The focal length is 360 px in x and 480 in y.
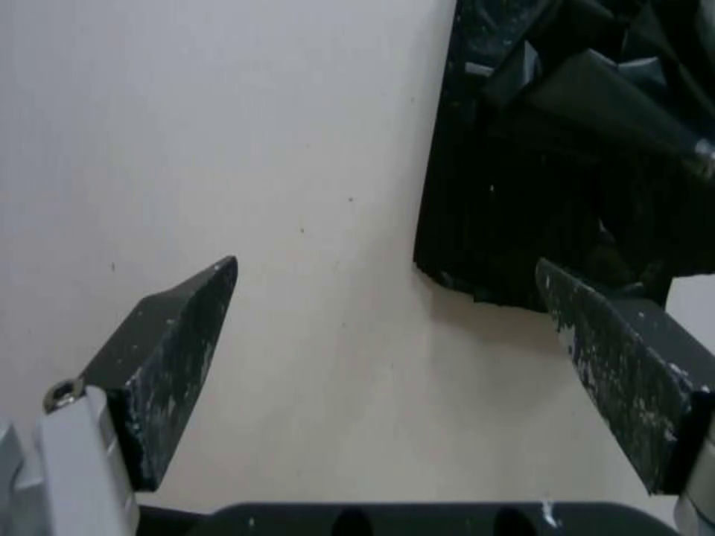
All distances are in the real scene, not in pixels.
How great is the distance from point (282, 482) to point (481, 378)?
334mm

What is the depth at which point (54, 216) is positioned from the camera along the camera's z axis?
48.8 centimetres

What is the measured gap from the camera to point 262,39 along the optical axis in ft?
1.44

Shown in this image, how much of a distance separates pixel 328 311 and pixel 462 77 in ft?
0.93

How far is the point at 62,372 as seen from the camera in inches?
21.09

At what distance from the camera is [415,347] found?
1.731 feet

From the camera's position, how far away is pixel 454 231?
1.475ft

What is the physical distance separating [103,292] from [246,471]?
29.1cm

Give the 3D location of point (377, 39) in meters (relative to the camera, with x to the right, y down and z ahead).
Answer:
(0.025, -0.209, 0.436)

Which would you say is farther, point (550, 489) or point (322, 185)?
point (550, 489)

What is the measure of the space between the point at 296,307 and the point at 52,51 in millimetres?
385

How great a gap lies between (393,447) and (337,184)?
1.028 feet

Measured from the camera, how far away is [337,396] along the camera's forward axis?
54.5 cm

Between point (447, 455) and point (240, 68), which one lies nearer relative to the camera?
point (240, 68)

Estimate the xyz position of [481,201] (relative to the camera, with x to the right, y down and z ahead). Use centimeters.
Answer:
(14.9, -6.3, 43.5)

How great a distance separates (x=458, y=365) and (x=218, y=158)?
1.303 ft

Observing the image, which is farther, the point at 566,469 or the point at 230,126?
the point at 566,469

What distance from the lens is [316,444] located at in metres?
0.56

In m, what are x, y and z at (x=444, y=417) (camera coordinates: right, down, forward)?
(0.133, 0.167, 0.554)

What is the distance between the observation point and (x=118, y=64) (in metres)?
0.45

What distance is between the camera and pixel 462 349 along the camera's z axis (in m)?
0.53
